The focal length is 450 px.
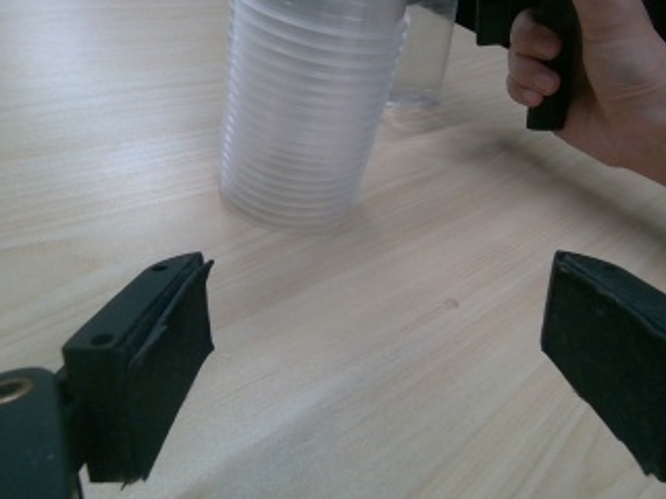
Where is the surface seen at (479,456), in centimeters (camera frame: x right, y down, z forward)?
(4.9, 6.9, 15.0)

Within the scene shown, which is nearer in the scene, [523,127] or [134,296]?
[134,296]

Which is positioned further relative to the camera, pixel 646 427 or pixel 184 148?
pixel 184 148

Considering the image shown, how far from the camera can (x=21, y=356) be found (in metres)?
0.139

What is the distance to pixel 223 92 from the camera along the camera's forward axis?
298 millimetres

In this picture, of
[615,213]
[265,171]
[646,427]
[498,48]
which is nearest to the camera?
[646,427]

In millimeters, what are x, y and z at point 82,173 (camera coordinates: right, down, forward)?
(-117, -35, 208)

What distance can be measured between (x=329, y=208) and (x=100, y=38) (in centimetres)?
23.7

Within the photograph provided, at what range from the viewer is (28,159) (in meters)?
0.206

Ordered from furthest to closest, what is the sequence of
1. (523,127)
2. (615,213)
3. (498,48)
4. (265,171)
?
(498,48)
(523,127)
(615,213)
(265,171)

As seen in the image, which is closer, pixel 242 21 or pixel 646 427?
pixel 646 427

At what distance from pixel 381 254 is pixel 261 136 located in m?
0.078

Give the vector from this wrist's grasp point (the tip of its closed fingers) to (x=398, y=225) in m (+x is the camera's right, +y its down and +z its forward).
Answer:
(0.024, -0.019, 0.121)

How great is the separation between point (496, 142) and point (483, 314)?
185 mm

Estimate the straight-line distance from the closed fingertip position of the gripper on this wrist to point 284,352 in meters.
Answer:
0.064

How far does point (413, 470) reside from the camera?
0.463 ft

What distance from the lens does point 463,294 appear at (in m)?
0.206

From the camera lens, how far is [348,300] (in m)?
0.188

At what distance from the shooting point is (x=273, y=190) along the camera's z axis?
0.640 ft

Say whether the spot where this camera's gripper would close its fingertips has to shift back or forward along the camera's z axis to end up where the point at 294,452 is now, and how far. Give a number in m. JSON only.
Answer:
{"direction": "forward", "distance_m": 0.025}

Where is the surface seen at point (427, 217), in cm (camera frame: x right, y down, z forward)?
(5.1, -1.8, 24.5)

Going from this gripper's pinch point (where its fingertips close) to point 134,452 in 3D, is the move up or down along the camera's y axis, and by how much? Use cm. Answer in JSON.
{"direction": "down", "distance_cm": 2.4}

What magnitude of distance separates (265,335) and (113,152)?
5.16 inches

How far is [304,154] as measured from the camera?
0.184m

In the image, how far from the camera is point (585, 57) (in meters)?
0.242

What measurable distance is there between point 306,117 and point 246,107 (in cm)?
2.5

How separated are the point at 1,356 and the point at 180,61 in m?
0.246
